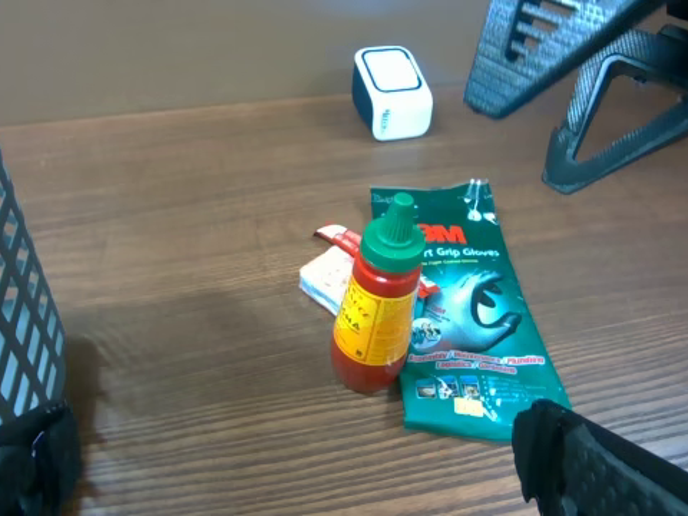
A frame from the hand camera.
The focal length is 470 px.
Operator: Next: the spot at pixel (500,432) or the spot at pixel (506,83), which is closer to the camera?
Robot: the spot at pixel (506,83)
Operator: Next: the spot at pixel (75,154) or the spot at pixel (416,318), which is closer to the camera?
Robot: the spot at pixel (416,318)
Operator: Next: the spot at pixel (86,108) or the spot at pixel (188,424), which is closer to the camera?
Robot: the spot at pixel (188,424)
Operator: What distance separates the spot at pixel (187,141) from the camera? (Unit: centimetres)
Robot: Estimated at 63.4 cm.
